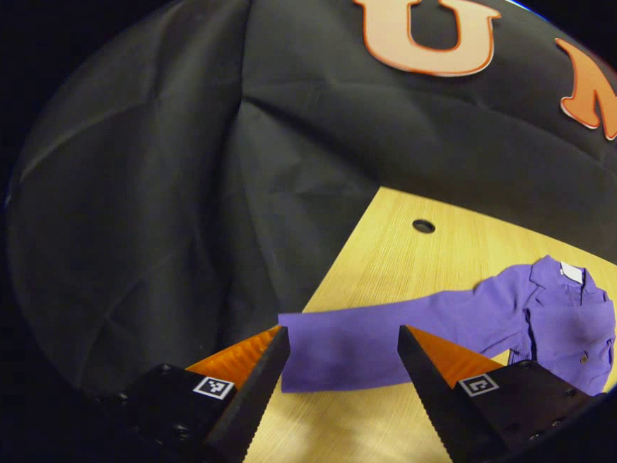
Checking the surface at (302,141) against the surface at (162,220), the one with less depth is the surface at (162,220).
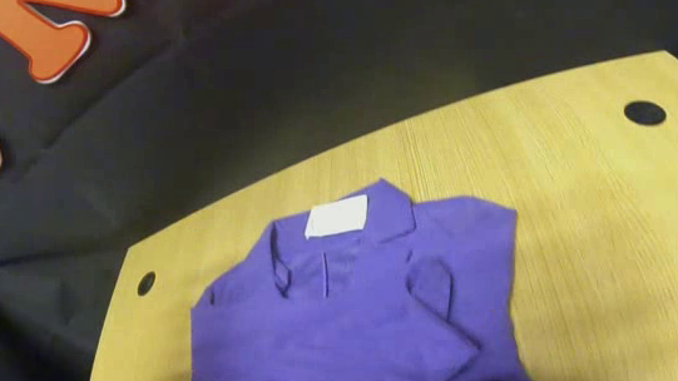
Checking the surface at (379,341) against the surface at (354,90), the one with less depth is the surface at (379,341).
